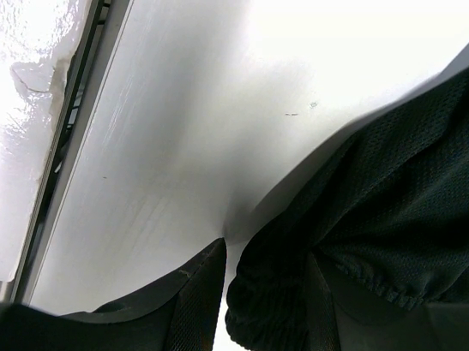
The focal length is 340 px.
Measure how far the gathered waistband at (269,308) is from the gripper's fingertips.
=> 0.030 meters
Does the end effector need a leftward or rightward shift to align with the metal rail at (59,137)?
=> left
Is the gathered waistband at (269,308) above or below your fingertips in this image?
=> below
